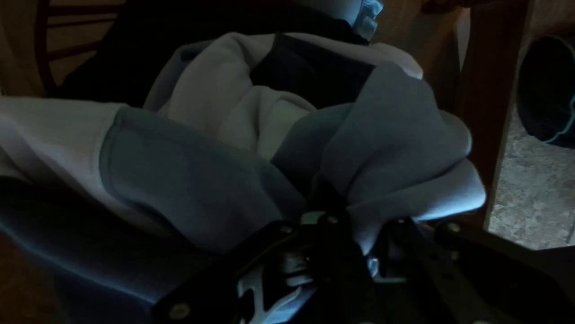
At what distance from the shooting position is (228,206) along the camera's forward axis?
0.164 meters

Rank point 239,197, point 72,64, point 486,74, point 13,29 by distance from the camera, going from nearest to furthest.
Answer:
1. point 239,197
2. point 13,29
3. point 72,64
4. point 486,74

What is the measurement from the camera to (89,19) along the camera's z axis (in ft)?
1.957

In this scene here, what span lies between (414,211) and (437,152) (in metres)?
0.027

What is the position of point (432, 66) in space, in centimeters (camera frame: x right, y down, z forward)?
(48.6, -32.9, 111.7)

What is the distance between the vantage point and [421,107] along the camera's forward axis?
143mm

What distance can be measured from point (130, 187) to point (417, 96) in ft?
0.463

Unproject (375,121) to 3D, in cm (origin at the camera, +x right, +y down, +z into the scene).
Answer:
(3.8, -1.9, 14.5)

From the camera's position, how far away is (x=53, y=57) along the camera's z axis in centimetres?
54.8

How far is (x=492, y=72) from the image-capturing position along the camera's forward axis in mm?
672

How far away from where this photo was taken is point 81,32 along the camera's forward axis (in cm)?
58.7

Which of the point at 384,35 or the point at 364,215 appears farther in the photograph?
the point at 384,35

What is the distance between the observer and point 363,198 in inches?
5.55

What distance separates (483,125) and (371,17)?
329 millimetres

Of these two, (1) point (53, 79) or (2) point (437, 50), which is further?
(2) point (437, 50)

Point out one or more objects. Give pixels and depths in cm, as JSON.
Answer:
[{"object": "jersey", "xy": [391, 144], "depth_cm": 14.2}]

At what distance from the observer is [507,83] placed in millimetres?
609

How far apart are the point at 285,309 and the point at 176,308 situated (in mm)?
46
